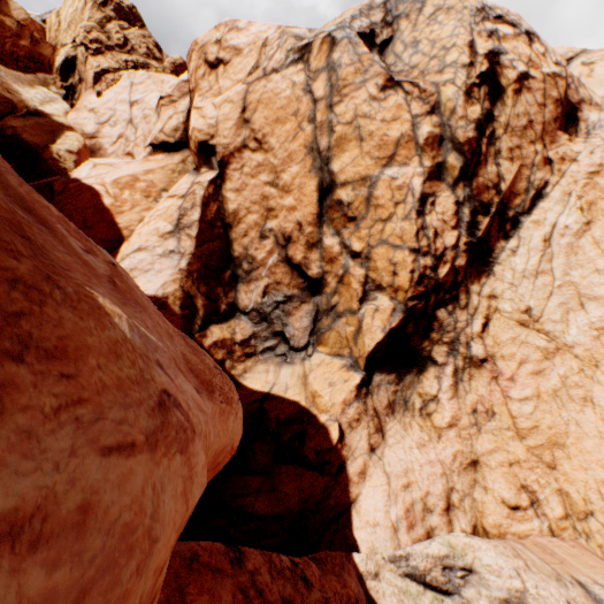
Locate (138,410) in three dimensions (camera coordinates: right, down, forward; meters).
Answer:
(-1.27, 0.85, 2.80)

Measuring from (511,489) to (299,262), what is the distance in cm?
1320

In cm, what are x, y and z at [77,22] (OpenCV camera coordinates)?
(-2904, -3593, 4998)

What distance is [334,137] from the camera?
16.7 meters

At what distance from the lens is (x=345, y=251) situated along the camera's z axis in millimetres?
16807

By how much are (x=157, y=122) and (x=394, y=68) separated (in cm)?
1556

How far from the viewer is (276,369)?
17.9 metres

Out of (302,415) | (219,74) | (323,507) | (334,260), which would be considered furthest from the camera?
(219,74)

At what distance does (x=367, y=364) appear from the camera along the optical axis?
16559 millimetres

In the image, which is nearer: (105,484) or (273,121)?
(105,484)

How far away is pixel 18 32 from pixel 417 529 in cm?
6329

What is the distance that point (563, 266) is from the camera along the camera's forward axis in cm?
1719

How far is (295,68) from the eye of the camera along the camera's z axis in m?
17.8

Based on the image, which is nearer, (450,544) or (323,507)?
(450,544)

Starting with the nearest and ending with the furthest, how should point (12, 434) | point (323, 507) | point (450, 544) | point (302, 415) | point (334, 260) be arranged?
point (12, 434) → point (450, 544) → point (323, 507) → point (302, 415) → point (334, 260)

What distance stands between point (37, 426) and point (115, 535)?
0.84 m

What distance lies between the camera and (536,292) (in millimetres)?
17049

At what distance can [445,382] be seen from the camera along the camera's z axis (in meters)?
16.5

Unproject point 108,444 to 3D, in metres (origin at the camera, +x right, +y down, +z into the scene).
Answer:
(-1.29, 0.96, 2.41)

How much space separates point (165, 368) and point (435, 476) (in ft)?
45.7

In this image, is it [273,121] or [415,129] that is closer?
[415,129]

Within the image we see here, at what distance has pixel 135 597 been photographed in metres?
2.26

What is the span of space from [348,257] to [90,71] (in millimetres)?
37672
